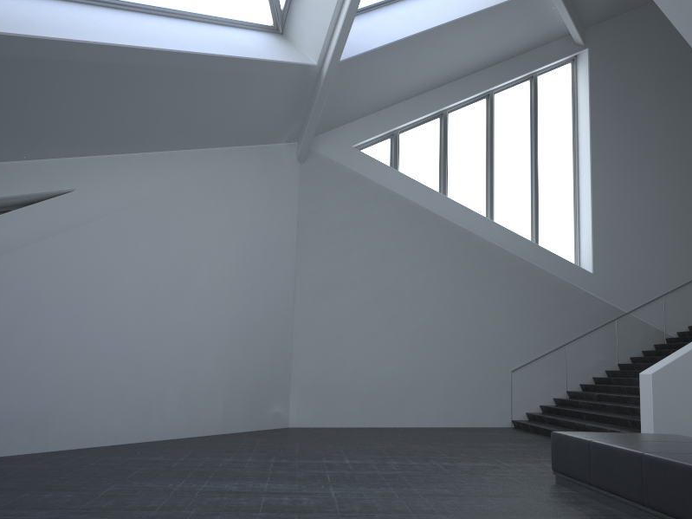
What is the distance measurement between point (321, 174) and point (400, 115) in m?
2.44

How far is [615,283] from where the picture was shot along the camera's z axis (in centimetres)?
1900

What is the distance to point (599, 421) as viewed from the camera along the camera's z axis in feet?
47.2

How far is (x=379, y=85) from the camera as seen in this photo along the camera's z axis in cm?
1656

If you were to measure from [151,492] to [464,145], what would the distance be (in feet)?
43.6

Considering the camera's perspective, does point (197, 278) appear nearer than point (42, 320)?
No

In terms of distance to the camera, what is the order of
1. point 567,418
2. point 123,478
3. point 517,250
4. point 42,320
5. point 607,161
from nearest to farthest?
point 123,478
point 42,320
point 567,418
point 517,250
point 607,161

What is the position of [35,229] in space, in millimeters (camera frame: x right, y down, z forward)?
(-4176, -410, 10447)

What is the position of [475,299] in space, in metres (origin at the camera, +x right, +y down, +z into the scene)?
(2.99, 0.91, 17.60)

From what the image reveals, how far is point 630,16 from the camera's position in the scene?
20248 millimetres

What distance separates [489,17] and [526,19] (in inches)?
53.7

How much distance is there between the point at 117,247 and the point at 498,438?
768 cm

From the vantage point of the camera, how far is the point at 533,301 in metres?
18.1

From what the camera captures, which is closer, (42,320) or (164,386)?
(42,320)

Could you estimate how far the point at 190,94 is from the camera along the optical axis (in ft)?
40.5

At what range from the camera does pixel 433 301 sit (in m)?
17.2

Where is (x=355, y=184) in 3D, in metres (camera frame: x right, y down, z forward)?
(0.21, -1.66, 16.93)

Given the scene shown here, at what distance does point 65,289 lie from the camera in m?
10.8

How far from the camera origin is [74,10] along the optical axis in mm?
10384

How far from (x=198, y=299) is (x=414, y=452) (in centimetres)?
459

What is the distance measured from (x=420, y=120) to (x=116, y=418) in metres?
10.2

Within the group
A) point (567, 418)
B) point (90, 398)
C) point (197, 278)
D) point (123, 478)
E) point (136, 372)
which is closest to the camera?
point (123, 478)
